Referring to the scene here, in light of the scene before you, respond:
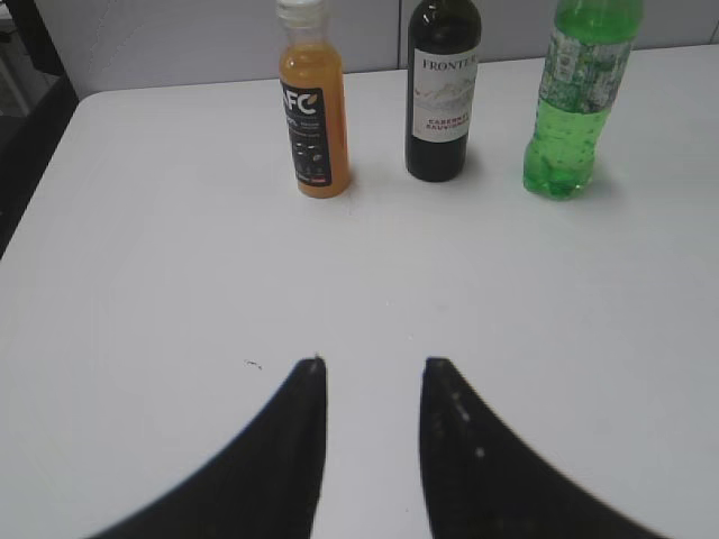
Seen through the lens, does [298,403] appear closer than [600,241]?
Yes

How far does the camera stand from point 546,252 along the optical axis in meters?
0.482

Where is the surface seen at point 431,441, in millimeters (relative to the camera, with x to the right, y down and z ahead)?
(13, 35, 104)

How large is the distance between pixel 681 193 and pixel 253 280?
0.412 meters

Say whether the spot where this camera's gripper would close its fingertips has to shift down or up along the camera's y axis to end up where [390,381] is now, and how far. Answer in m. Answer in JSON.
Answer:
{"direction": "down", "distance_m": 0.059}

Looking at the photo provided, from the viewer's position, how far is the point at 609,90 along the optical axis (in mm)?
431

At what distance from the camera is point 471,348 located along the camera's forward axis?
41.4 centimetres

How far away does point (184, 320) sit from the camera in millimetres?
434

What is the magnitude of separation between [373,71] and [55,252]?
0.415 metres

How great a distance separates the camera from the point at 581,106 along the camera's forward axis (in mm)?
440

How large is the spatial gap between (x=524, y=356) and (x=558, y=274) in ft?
0.301

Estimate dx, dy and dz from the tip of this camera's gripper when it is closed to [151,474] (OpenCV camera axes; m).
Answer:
(-0.136, 0.107, 0.232)

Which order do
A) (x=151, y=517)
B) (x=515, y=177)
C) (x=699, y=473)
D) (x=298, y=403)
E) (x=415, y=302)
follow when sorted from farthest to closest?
(x=515, y=177)
(x=415, y=302)
(x=699, y=473)
(x=298, y=403)
(x=151, y=517)

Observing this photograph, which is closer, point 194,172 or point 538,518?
point 538,518

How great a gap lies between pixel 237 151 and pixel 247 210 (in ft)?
0.316

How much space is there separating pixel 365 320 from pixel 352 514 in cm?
14.4

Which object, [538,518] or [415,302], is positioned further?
[415,302]

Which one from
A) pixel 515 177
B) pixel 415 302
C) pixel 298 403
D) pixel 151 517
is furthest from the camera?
pixel 515 177

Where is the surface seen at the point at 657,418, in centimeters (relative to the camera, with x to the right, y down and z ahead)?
(19.9, 11.1, 37.6)

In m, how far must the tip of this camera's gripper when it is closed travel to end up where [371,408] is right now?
0.273

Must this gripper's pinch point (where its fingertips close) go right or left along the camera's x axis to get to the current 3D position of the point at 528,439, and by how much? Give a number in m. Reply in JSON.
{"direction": "right", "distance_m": 0.107}

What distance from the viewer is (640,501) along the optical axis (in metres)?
0.339

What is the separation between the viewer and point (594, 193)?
0.534 metres

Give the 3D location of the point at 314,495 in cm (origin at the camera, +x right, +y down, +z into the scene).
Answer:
(-0.9, 4.4, 10.2)

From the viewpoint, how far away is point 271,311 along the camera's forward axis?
0.439m

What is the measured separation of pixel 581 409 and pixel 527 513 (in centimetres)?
34.9

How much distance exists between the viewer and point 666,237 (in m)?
0.493
